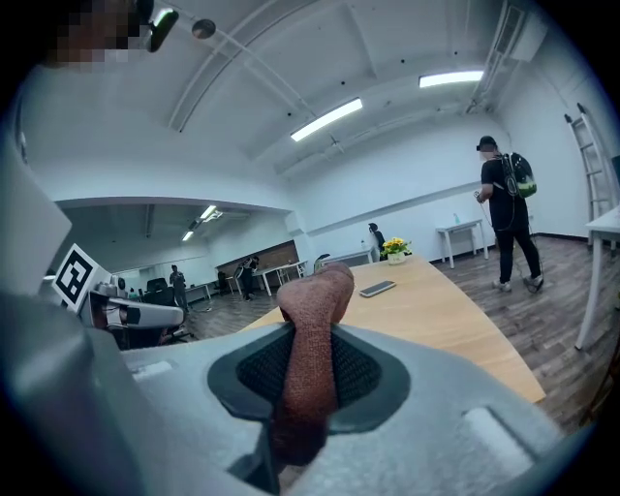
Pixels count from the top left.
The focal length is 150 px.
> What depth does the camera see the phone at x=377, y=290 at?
About 0.57 meters
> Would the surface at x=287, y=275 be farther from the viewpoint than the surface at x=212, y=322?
Yep
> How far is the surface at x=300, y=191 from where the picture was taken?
About 3.74 meters
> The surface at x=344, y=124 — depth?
About 2.40 meters
